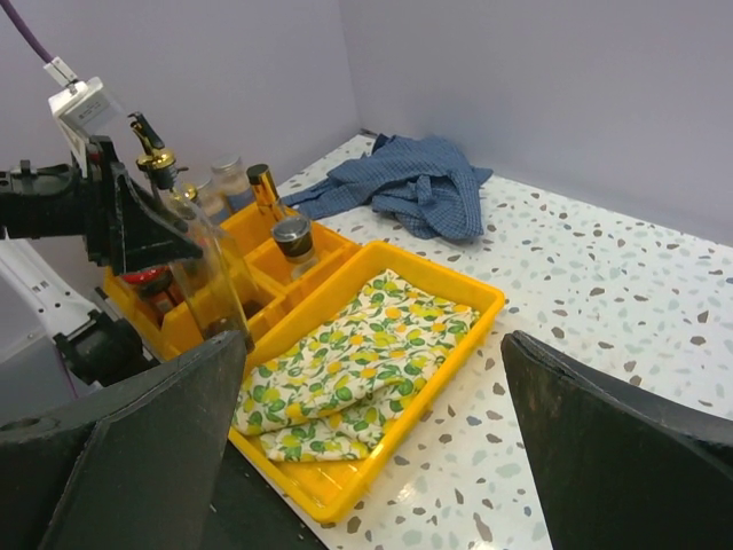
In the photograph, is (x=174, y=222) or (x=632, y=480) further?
(x=174, y=222)

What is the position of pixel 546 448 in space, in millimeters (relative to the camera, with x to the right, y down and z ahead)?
(42, 40, 108)

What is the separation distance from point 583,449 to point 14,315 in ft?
3.19

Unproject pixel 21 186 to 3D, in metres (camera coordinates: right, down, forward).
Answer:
(-0.284, -0.077, 0.357)

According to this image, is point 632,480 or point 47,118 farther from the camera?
point 47,118

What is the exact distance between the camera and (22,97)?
0.67 m

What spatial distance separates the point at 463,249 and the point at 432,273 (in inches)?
5.01

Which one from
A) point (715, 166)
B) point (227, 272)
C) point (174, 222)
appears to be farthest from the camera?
point (715, 166)

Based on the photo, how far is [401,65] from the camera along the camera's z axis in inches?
38.55

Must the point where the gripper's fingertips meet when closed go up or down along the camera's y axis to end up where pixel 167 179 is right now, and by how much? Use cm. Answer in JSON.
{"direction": "up", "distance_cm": 11.5}

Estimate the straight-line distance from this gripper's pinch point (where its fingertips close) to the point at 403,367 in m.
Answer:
0.42

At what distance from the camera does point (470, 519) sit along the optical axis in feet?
1.58

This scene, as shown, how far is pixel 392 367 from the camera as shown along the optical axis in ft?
1.85

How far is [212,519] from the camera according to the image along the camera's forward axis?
0.52 metres

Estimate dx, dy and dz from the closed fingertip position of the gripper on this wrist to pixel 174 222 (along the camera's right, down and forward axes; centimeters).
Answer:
(-20.0, -7.7, 30.0)

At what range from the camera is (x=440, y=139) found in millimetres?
1004

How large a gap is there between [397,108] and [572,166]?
43.1 centimetres

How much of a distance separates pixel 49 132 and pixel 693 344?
1.00 meters

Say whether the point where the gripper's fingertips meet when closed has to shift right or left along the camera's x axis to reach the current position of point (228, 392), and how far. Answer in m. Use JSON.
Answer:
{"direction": "left", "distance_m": 0.042}

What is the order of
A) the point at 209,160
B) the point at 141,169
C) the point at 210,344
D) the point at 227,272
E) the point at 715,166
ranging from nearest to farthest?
the point at 210,344, the point at 141,169, the point at 227,272, the point at 715,166, the point at 209,160

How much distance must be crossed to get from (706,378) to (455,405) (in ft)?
1.02

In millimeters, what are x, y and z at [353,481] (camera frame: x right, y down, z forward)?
(-23, 210, 471)

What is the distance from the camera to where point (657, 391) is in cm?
54.9

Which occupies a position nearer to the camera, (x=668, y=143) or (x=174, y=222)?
(x=174, y=222)

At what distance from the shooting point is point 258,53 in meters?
0.91

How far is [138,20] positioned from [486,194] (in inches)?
26.94

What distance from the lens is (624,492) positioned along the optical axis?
74 mm
